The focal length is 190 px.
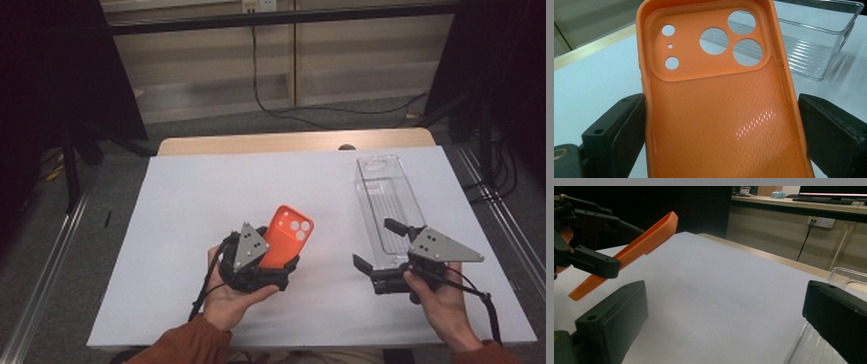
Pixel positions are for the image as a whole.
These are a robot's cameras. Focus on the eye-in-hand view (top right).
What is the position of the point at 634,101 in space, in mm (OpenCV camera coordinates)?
(-33, 5, 81)

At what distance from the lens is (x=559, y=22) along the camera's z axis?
46.51 inches

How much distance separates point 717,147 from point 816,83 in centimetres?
23.2

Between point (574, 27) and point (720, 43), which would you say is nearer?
point (720, 43)

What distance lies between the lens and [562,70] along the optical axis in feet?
1.08

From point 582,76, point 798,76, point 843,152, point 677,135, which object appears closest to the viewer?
point 843,152

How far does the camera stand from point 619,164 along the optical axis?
0.212 ft

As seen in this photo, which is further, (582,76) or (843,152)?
(582,76)

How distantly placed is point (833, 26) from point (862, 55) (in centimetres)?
6.4

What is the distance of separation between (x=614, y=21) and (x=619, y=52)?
129.5 centimetres

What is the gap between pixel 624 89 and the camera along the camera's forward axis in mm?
284

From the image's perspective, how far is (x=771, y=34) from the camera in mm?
98

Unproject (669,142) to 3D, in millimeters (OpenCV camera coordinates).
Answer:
(-19, 25, 88)

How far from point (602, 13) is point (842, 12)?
1505 millimetres

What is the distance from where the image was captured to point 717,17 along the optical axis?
104 millimetres

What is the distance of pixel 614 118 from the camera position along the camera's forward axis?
0.07 meters

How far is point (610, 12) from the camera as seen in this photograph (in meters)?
1.39
